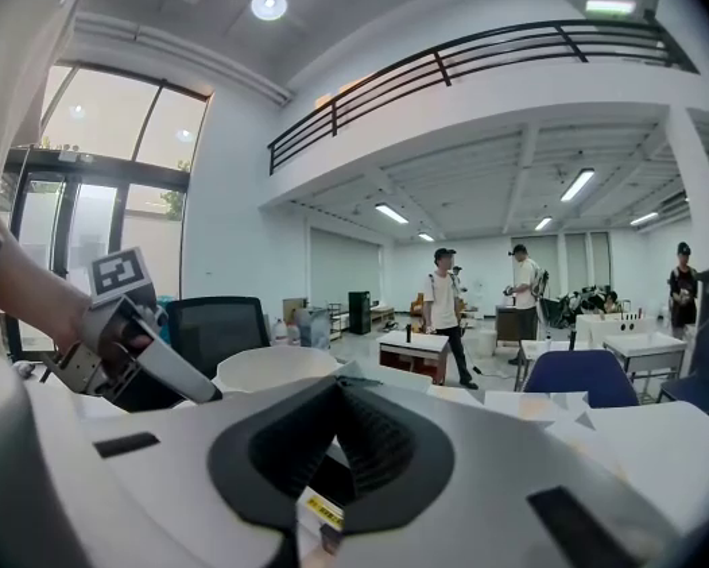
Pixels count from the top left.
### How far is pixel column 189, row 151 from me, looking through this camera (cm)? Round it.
239 centimetres

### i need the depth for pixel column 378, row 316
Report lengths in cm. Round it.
570 centimetres

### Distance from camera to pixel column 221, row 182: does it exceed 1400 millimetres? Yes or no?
Yes

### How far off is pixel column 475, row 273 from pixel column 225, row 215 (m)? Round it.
6.45 metres

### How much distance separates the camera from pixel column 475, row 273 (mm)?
5690 millimetres

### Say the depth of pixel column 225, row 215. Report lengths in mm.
2856 millimetres

